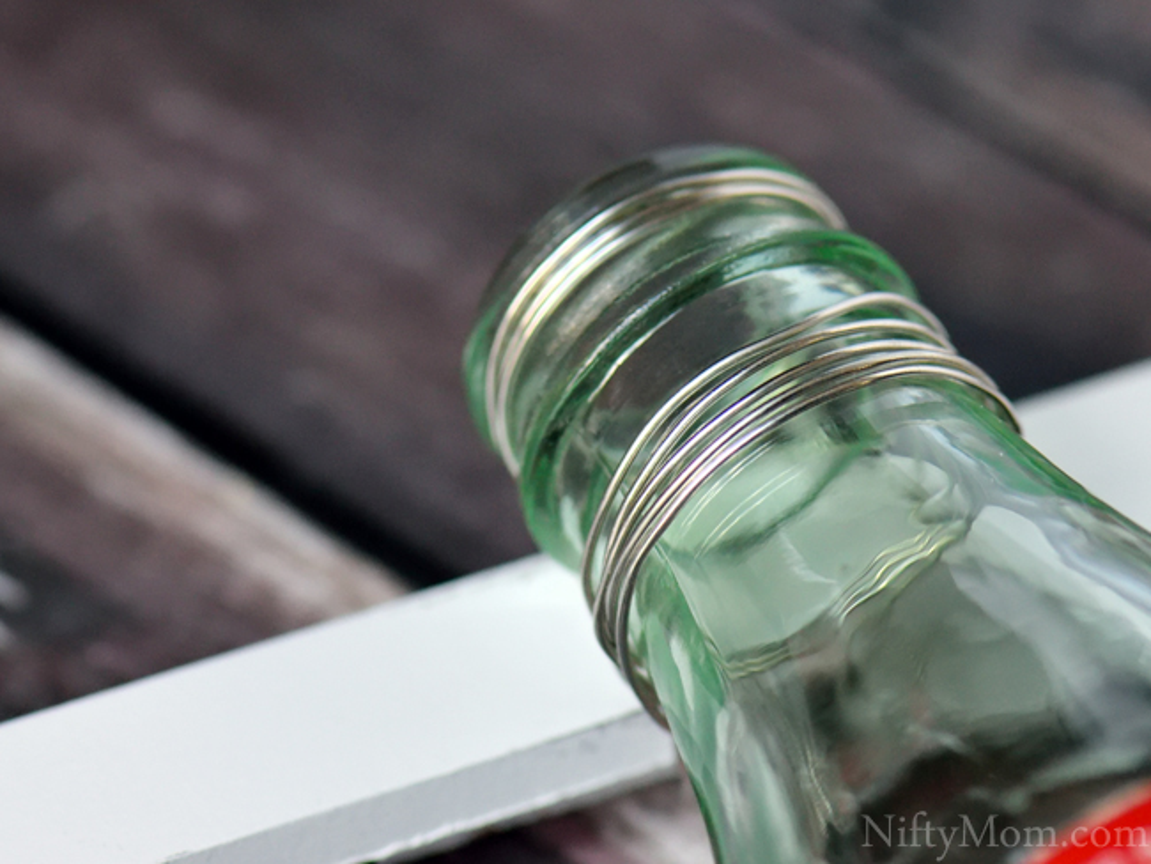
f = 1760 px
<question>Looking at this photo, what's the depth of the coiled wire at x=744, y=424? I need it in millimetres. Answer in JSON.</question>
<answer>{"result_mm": 115}</answer>
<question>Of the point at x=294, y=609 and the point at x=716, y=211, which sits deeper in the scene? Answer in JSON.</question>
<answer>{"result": "point at x=294, y=609"}</answer>
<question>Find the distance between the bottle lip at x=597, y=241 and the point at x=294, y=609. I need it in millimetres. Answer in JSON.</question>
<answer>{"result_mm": 49}</answer>
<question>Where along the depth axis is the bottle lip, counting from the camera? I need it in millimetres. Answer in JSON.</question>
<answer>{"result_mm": 124}</answer>
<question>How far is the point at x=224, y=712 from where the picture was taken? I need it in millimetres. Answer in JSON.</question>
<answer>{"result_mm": 139}</answer>
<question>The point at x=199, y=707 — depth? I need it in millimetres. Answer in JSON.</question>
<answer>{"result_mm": 140}</answer>
